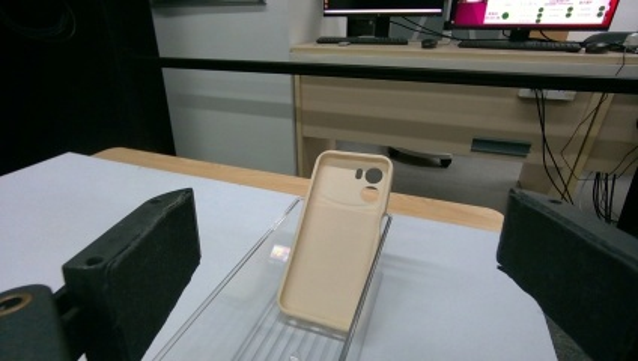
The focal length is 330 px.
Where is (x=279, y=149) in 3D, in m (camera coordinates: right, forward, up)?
(-0.202, 1.691, 0.156)

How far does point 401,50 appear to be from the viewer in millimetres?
1283

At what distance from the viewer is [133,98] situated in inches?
58.05

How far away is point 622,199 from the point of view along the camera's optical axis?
1256 millimetres

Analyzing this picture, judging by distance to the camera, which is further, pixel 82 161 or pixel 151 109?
pixel 151 109

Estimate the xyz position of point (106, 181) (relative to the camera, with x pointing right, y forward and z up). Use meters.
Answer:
(-0.352, 0.539, -0.002)

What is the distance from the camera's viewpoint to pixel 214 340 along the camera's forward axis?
0.271 metres

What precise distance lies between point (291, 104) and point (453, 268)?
4.339ft

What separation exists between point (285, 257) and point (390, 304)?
126 mm

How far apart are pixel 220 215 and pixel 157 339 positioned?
19.1 cm

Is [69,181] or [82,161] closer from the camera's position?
[69,181]

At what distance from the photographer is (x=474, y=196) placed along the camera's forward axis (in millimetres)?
1702

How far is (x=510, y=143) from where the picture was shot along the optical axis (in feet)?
4.290

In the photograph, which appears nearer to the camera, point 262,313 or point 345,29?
point 262,313

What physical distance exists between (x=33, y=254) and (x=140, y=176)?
0.207 meters

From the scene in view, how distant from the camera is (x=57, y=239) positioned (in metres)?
0.397

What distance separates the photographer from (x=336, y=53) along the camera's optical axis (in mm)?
1359

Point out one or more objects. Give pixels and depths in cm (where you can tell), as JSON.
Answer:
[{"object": "wooden desk", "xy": [452, 91]}, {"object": "tray", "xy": [249, 319], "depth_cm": 29.0}, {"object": "case", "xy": [337, 238], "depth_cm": 30.9}]
